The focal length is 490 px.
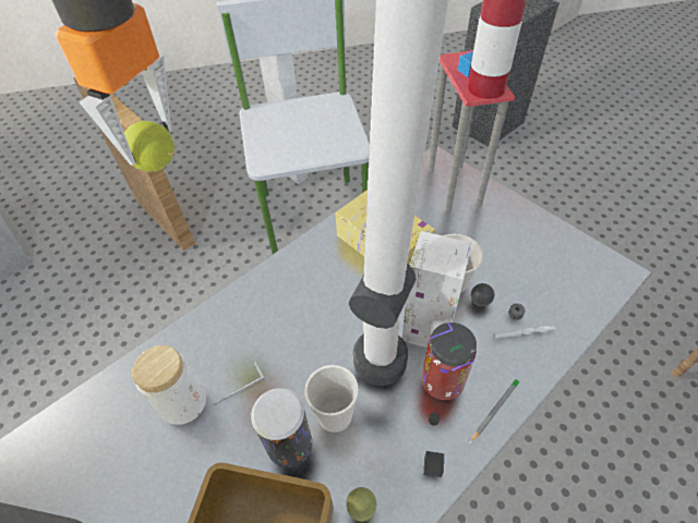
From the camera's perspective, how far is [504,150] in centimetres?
239.5

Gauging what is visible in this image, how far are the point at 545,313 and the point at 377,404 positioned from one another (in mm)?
329

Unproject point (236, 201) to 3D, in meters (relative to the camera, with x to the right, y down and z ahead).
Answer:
(-0.513, -0.275, 2.234)

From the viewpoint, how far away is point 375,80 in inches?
15.00

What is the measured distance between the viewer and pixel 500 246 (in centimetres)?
92.0

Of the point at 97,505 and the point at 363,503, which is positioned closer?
the point at 363,503

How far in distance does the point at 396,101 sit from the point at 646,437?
159.6 centimetres

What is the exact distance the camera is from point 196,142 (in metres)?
2.511

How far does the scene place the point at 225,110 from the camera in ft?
8.781

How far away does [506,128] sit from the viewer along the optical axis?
7.900ft

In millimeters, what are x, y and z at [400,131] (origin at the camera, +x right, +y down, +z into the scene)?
(42, -106, 400)

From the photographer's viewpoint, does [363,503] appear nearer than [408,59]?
No

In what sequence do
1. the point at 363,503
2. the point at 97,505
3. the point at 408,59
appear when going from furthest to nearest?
the point at 97,505
the point at 363,503
the point at 408,59

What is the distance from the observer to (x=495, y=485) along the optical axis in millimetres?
1447

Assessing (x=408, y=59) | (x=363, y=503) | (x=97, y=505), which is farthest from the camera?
(x=97, y=505)

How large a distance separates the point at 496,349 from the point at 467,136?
1.473ft

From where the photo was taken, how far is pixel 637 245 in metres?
1.997

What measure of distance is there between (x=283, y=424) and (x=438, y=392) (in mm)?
243

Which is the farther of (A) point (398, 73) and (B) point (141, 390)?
(B) point (141, 390)

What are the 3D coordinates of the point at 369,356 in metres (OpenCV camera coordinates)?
(0.030, 0.143, 0.732)

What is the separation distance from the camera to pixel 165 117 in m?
0.617

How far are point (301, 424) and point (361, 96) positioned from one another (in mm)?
2398

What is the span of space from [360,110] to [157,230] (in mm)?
1229
